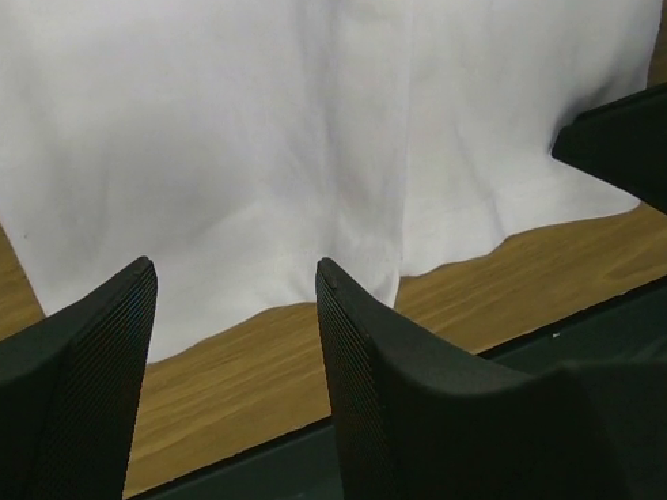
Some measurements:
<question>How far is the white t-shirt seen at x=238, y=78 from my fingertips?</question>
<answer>about 0.058 meters</answer>
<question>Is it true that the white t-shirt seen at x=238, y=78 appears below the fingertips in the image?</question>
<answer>no</answer>
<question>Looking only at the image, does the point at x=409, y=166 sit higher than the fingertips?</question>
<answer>yes</answer>
